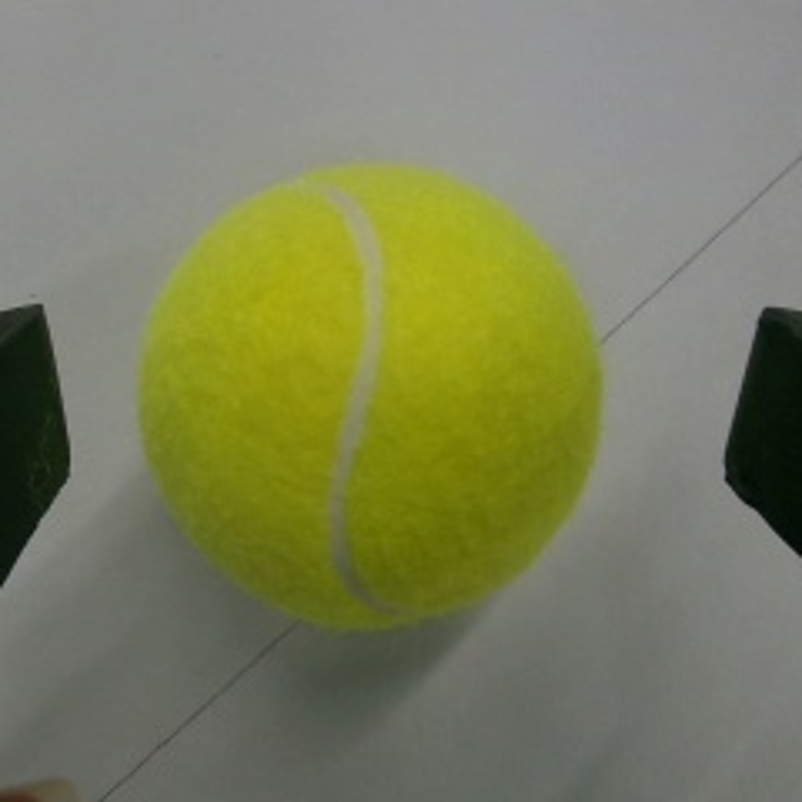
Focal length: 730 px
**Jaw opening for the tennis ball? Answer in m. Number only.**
0.059

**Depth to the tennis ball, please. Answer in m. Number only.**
0.079

